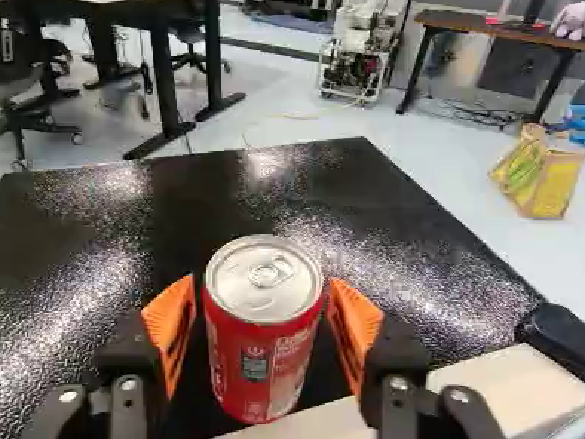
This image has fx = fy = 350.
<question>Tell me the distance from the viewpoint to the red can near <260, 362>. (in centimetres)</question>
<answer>That's 15.9 centimetres.</answer>
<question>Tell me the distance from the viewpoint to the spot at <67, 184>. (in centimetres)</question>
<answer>That's 37.8 centimetres.</answer>
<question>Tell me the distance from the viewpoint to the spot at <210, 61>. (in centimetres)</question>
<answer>That's 233.6 centimetres.</answer>
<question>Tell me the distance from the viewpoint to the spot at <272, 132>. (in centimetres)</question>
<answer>That's 237.3 centimetres.</answer>
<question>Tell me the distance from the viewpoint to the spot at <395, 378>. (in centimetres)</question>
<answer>That's 12.6 centimetres.</answer>
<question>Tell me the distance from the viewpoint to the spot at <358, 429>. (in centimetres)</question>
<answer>That's 21.3 centimetres.</answer>
